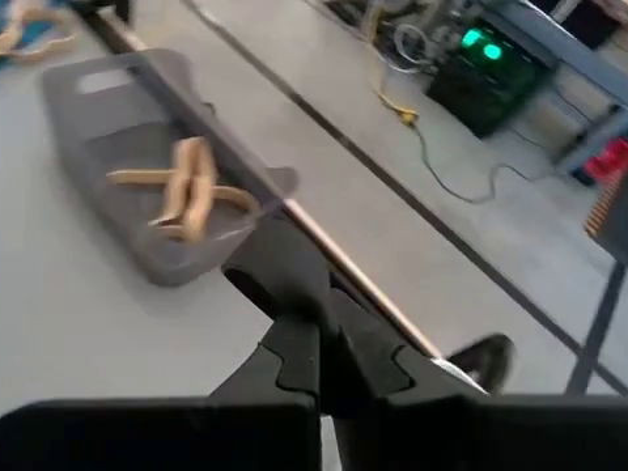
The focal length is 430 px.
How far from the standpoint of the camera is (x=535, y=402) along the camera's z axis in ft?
0.123

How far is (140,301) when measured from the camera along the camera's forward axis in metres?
0.332

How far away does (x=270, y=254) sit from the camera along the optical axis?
0.387 feet

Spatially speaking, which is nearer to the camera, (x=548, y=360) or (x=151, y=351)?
(x=151, y=351)

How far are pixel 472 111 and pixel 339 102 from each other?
0.824 m

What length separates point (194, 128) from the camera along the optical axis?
42.3 centimetres

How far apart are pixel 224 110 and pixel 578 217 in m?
1.986

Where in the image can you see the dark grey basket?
[158,215]

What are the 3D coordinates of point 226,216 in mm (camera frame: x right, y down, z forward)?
(-82, -18, 395)

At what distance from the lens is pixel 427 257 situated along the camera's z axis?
1777 mm

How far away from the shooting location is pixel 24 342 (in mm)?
281

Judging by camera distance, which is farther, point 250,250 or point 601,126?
point 601,126

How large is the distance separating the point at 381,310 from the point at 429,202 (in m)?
1.676

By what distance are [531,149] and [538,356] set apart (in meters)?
1.489

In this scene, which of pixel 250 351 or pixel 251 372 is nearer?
pixel 251 372

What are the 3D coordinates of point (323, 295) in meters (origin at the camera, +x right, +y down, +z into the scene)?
(0.002, 0.014, 0.104)

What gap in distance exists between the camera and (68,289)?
31.4 cm

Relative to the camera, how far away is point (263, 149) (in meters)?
1.802
